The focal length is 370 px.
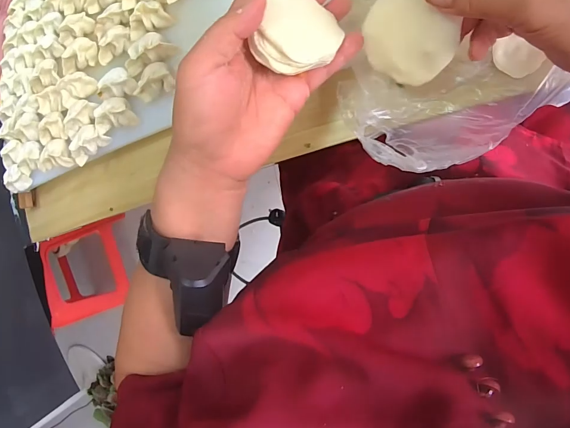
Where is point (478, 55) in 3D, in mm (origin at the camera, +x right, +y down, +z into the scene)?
(118, -98, 191)

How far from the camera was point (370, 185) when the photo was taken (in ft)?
1.125

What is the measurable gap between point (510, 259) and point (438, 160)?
8.6 centimetres

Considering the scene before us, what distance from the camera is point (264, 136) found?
8.86 inches

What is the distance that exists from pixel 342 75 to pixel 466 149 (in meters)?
0.115

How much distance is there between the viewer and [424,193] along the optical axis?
0.244m

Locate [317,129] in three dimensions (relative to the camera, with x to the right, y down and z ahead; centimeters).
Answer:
(2.6, -6.8, 29.3)

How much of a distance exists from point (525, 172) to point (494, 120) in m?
0.112

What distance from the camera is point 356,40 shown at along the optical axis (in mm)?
228

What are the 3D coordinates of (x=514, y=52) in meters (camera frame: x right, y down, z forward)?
(0.175, -0.126, 0.226)

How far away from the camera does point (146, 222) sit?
0.242 meters

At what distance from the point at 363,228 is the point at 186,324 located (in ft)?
0.438

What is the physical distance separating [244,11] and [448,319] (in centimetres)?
19.2

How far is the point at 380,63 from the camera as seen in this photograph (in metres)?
0.227

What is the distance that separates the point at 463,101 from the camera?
239 mm

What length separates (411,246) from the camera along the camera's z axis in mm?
174

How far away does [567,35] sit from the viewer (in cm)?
12.6
